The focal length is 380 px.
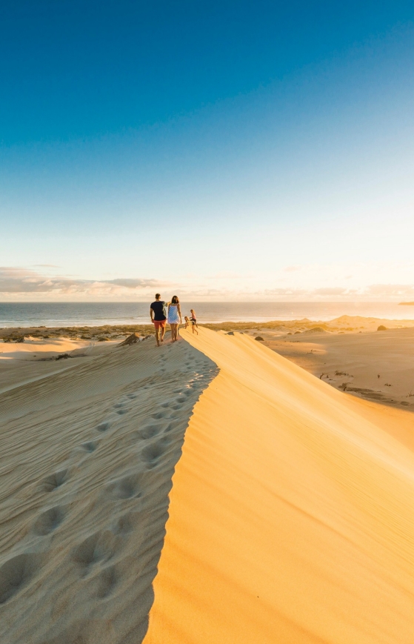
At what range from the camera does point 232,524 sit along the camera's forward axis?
2146 millimetres

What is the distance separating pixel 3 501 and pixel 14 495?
0.08 metres

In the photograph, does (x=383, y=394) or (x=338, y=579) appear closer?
(x=338, y=579)

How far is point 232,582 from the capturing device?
5.55ft

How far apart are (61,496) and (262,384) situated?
18.8 feet

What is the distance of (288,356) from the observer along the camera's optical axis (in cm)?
1839

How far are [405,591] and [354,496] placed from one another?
4.18 ft

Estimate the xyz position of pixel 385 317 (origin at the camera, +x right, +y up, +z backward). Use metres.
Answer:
(34.17, 0.72, -71.97)

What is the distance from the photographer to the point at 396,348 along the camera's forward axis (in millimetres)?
18058

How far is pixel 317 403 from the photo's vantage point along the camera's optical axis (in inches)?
339

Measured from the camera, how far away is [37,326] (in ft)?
155

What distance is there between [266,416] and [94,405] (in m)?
2.76

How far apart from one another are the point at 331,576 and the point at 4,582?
66.7 inches

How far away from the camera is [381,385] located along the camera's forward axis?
12.9m

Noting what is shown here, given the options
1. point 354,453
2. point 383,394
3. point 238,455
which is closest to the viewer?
point 238,455

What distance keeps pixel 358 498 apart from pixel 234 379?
3110 millimetres

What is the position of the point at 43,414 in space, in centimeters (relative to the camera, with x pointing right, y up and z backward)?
(-290, -165, -666)

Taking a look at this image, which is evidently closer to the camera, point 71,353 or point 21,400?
point 21,400

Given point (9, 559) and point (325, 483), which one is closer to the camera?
point (9, 559)

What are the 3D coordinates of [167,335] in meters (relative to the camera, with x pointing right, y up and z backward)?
(-1.45, -0.51, -13.64)

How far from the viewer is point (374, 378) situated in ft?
45.1

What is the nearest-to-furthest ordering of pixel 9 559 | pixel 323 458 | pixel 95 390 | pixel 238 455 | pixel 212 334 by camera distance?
pixel 9 559, pixel 238 455, pixel 323 458, pixel 95 390, pixel 212 334

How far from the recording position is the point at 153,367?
8.49m
